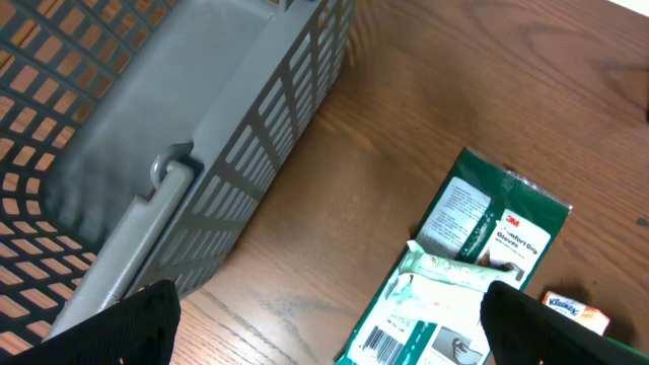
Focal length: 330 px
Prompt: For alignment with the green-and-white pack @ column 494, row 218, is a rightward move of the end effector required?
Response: Yes.

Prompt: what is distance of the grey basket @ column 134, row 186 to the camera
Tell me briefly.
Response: That's 39.0 centimeters.

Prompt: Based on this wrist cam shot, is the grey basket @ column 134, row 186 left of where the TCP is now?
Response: Yes.

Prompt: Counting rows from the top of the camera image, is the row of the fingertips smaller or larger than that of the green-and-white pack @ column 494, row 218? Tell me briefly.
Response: The row number is larger for the fingertips.

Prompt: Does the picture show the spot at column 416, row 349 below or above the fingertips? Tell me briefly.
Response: The spot at column 416, row 349 appears below the fingertips in the picture.

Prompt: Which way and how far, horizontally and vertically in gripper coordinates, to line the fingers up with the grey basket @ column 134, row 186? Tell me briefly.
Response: You'd move 23.0 centimeters left and 10.3 centimeters down.

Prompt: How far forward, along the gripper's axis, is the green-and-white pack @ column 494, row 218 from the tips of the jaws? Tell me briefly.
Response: I'd say 25.4 centimeters.

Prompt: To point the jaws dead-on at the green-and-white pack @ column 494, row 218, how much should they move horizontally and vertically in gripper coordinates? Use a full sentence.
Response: It's 19.4 centimeters right and 13.3 centimeters down in the gripper's frame.

